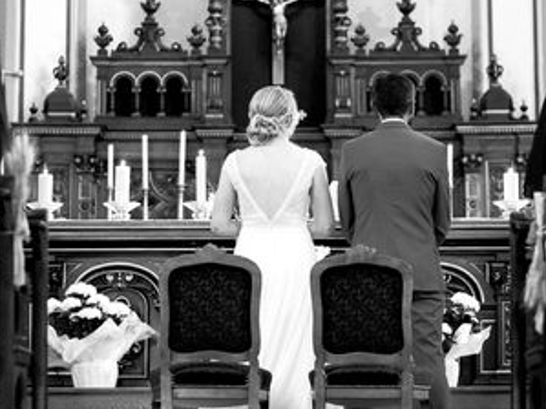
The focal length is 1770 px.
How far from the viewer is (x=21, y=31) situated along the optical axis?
11658 millimetres

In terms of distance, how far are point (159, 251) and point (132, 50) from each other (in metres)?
2.66

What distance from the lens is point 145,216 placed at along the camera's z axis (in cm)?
1064

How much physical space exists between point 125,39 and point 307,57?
1227mm

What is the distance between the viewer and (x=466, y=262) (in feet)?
30.0

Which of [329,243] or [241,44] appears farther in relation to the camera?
[241,44]

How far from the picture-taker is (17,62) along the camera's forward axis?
38.2ft

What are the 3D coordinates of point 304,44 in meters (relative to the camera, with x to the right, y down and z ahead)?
(0.21, -1.07, 11.78)

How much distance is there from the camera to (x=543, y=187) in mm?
5600

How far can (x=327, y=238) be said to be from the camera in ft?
28.1

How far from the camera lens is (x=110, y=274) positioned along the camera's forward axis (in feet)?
29.8

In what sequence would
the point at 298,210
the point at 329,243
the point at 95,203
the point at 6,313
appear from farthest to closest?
the point at 95,203 → the point at 329,243 → the point at 298,210 → the point at 6,313

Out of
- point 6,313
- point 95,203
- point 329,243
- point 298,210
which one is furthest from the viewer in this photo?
point 95,203

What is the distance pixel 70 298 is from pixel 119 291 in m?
1.19

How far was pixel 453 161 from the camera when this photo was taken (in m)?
11.2

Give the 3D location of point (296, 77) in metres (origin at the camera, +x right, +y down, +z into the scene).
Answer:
(0.16, -0.84, 11.72)

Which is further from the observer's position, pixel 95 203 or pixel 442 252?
pixel 95 203

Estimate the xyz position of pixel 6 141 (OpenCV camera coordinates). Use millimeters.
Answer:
(-835, -198, 5561)

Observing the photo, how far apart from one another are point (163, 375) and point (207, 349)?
0.19 meters

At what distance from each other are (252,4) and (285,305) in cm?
493

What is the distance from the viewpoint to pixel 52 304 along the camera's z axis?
8.08 metres

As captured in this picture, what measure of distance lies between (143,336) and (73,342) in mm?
343

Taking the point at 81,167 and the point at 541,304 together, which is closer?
the point at 541,304
